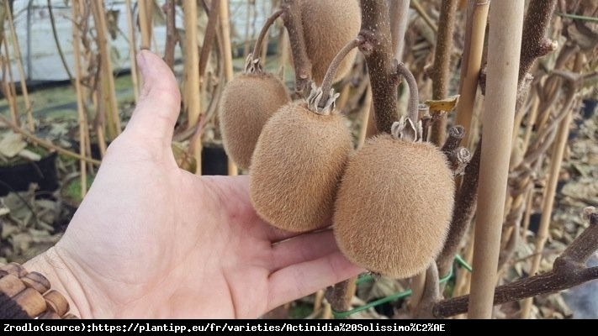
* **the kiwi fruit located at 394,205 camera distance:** 15.1 inches
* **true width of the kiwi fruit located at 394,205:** 2.2 inches
